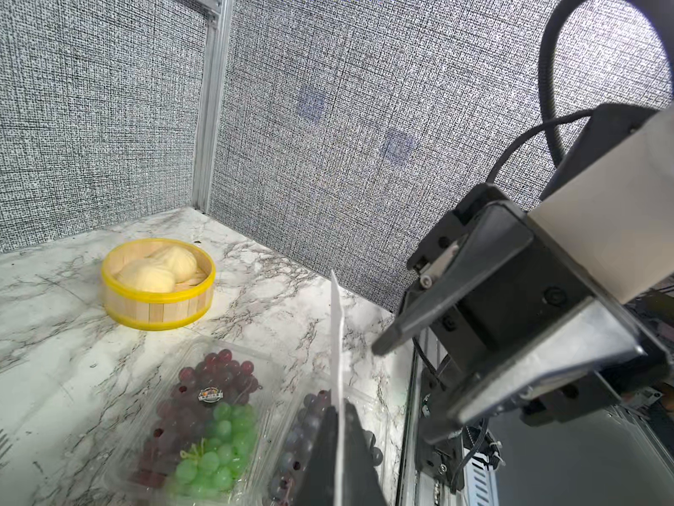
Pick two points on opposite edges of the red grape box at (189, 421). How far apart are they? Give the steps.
Real size ≈ 15.6 cm
Opposite edges: (142, 409), (267, 443)
Apparent size = √((267 - 142)² + (443 - 409)²) = 130 px
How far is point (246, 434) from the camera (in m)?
0.302
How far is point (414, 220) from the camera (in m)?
0.688
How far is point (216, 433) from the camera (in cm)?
29.0
